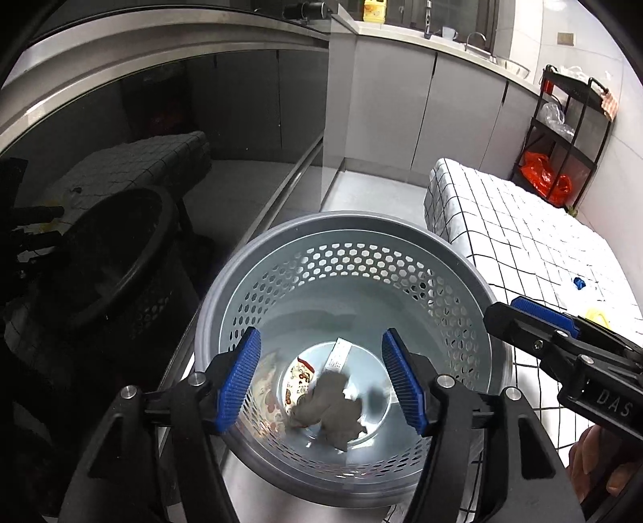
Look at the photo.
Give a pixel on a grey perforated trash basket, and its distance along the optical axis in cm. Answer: (345,219), 26 cm
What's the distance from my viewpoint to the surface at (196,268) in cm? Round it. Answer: 25
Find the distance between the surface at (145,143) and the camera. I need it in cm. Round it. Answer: 13
